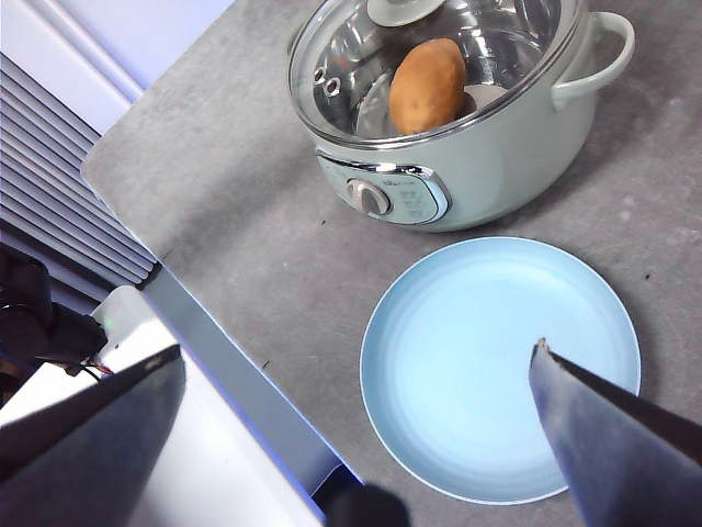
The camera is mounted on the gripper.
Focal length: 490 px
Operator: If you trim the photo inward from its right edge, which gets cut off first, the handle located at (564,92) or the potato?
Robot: the handle
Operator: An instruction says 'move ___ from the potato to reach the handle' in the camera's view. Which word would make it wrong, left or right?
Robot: left
